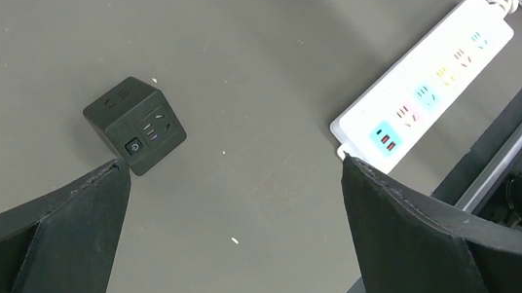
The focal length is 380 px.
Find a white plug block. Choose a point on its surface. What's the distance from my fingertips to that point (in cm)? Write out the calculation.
Where the fingertips would meet: at (234, 167), depth ≈ 14.9 cm
White plug block: at (379, 128), depth ≈ 42.1 cm
Ahead = object depth - fingertip depth = 42.1 - 14.9 = 27.2 cm
Right of the fingertips ≈ 16.2 cm
Down from the fingertips ≈ -0.9 cm
Total distance = sqrt(ahead^2 + right^2 + down^2) = sqrt(27.2^2 + 16.2^2 + (-0.9)^2) = 31.7 cm
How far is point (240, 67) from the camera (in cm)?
43.5
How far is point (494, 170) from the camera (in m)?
0.470
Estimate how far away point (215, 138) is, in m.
0.405
